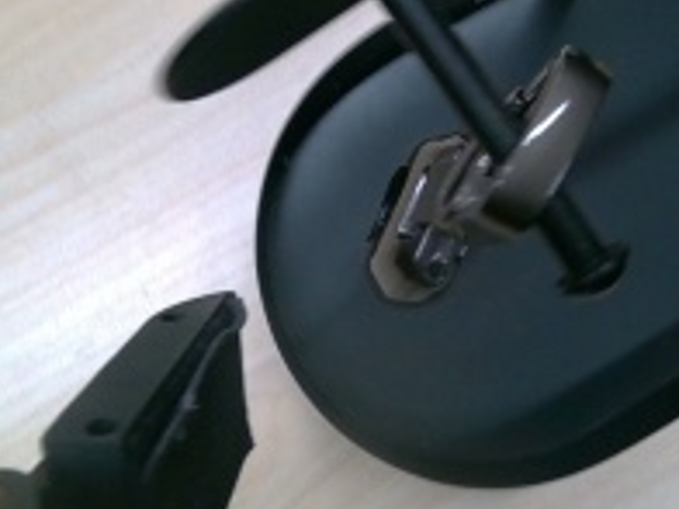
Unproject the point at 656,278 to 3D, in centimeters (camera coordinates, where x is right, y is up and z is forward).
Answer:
(11.2, -0.8, 25.5)

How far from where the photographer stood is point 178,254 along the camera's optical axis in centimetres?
25.7

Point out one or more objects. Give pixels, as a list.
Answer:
- black peg (448, 50)

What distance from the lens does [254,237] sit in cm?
25.7

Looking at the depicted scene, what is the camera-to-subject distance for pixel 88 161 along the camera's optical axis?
0.258 metres

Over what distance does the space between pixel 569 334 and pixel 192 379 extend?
0.197 m

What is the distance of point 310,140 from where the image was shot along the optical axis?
0.837ft

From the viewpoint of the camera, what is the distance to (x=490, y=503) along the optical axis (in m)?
0.255

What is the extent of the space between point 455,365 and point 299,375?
2.10 inches

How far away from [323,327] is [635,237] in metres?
0.113

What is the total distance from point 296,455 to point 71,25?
6.34 inches

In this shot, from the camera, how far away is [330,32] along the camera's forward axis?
0.259 m

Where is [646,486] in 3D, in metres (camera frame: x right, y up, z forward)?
(0.109, -0.083, 0.255)

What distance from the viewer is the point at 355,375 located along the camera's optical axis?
0.255m

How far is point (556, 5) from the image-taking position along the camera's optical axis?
25.6cm
